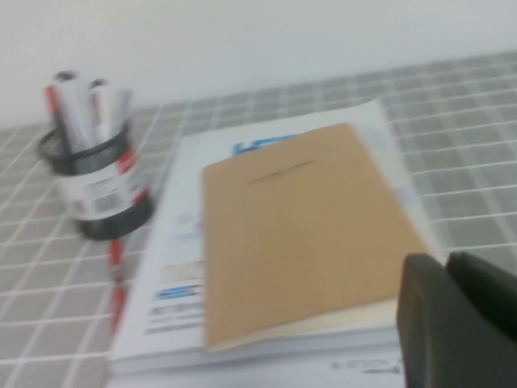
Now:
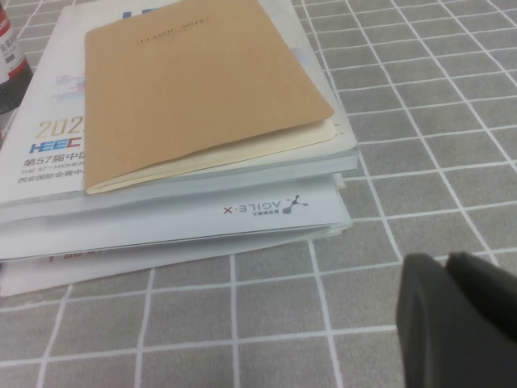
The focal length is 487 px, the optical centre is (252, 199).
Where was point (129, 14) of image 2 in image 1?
[242, 146]
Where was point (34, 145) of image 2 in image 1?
[159, 292]
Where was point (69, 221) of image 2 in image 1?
[187, 368]
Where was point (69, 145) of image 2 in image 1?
[190, 293]
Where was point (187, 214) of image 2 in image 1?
[295, 368]
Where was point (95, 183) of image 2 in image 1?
[213, 343]
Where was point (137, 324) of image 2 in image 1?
out of view
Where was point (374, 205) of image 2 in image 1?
hidden
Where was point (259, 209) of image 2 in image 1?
[369, 367]
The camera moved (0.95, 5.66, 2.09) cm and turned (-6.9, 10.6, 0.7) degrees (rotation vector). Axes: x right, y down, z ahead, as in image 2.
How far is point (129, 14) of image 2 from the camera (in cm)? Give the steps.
In image 1: (242, 146)
Lens distortion: small
Without the rotation = (242, 146) rotated by (6.9, -10.6, -0.7) degrees = (148, 84)
Disparity in y = 84 - 14 = 70 px
Pixels from centre = 84 - 199 = -115 px
Depth = (focal length * move down - pixels from centre * move ahead) / disparity = (487 * 5.66 - (-115) * 2.09) / 70 = (2756.42 - (-240.35)) / 70 = 2996.77 / 70 = 42.8 cm
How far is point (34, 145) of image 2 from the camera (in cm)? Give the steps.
In image 1: (159, 292)
Lens distortion: small
Without the rotation = (159, 292) rotated by (6.9, -10.6, -0.7) degrees = (64, 237)
Disparity in y = 237 - 145 = 92 px
Pixels from centre = 237 - 199 = 38 px
Depth = (focal length * move down - pixels from centre * move ahead) / disparity = (487 * 5.66 - 38 * 2.09) / 92 = (2756.42 - 79.42) / 92 = 2677 / 92 = 29.1 cm
